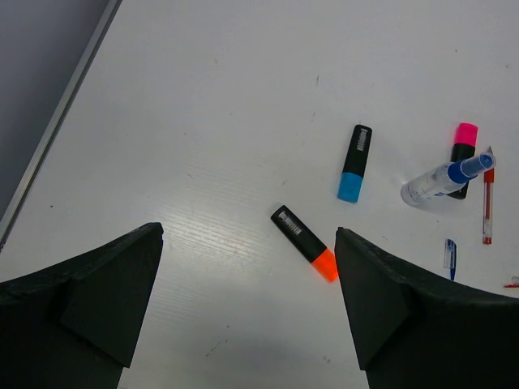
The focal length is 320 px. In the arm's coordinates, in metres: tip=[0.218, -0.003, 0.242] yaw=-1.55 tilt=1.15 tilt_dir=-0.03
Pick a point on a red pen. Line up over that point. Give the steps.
Red pen: at (489, 181)
Where the gripper would land: (234, 263)
Gap right in the picture ~ 0.339 m
Gap up in the picture ~ 0.111 m
Picture right, in the arm's axes = (cos(yaw), sin(yaw)) = (cos(-1.55), sin(-1.55)) = (0.021, -1.000)
Picture up, in the arm's axes = (-sin(yaw), cos(yaw)) = (1.000, 0.021)
Move = gap right * picture right + gap up * picture up = 0.339 * (0.021, -1.000) + 0.111 * (1.000, 0.021) = (0.118, -0.337) m
Target = tip + move = (0.218, -0.003) + (0.118, -0.337) = (0.336, -0.340) m
Length of the move = sqrt(0.118**2 + (-0.337)**2) = 0.357 m
Lined up before moving (within 0.02 m)? 0.357 >= 0.02, so no
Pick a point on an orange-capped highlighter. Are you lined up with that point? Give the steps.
Orange-capped highlighter: at (309, 245)
Where the gripper would land: (234, 263)
Gap right in the picture ~ 0.086 m
Gap up in the picture ~ 0.021 m
Picture right, in the arm's axes = (cos(yaw), sin(yaw)) = (cos(-1.55), sin(-1.55)) = (0.021, -1.000)
Picture up, in the arm's axes = (-sin(yaw), cos(yaw)) = (1.000, 0.021)
Move = gap right * picture right + gap up * picture up = 0.086 * (0.021, -1.000) + 0.021 * (1.000, 0.021) = (0.023, -0.086) m
Target = tip + move = (0.218, -0.003) + (0.023, -0.086) = (0.241, -0.089) m
Length of the move = sqrt(0.023**2 + (-0.086)**2) = 0.089 m
Lined up (within 0.02 m)? 0.089 >= 0.02, so no
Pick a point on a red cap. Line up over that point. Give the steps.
Red cap: at (467, 131)
Where the gripper would land: (234, 263)
Gap right in the picture ~ 0.309 m
Gap up in the picture ~ 0.176 m
Picture right, in the arm's axes = (cos(yaw), sin(yaw)) = (cos(-1.55), sin(-1.55)) = (0.021, -1.000)
Picture up, in the arm's axes = (-sin(yaw), cos(yaw)) = (1.000, 0.021)
Move = gap right * picture right + gap up * picture up = 0.309 * (0.021, -1.000) + 0.176 * (1.000, 0.021) = (0.182, -0.305) m
Target = tip + move = (0.218, -0.003) + (0.182, -0.305) = (0.400, -0.308) m
Length of the move = sqrt(0.182**2 + (-0.305)**2) = 0.355 m
Lined up before moving (within 0.02 m)? 0.355 >= 0.02, so no
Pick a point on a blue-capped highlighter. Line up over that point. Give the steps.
Blue-capped highlighter: at (355, 162)
Where the gripper would land: (234, 263)
Gap right in the picture ~ 0.149 m
Gap up in the picture ~ 0.126 m
Picture right, in the arm's axes = (cos(yaw), sin(yaw)) = (cos(-1.55), sin(-1.55)) = (0.021, -1.000)
Picture up, in the arm's axes = (-sin(yaw), cos(yaw)) = (1.000, 0.021)
Move = gap right * picture right + gap up * picture up = 0.149 * (0.021, -1.000) + 0.126 * (1.000, 0.021) = (0.129, -0.146) m
Target = tip + move = (0.218, -0.003) + (0.129, -0.146) = (0.347, -0.149) m
Length of the move = sqrt(0.129**2 + (-0.146)**2) = 0.195 m
Lined up before moving (within 0.02 m)? 0.195 >= 0.02, so no
